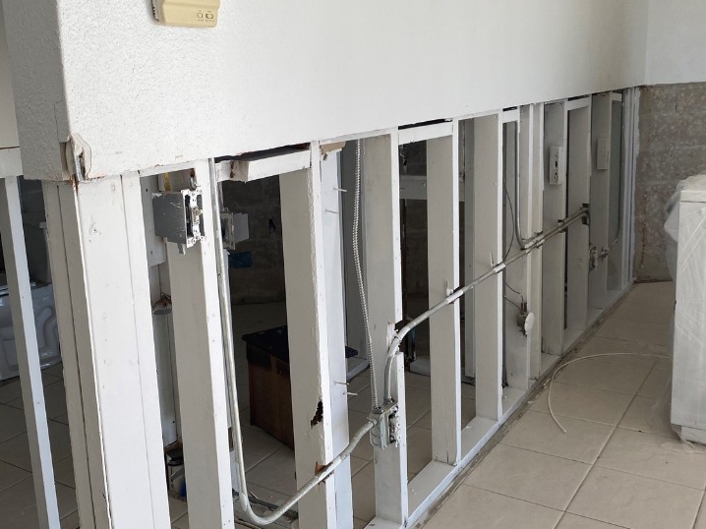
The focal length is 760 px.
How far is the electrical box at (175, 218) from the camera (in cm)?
146.2
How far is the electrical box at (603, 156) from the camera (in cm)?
410.7
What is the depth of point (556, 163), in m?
3.411
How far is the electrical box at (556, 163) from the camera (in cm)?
343.3
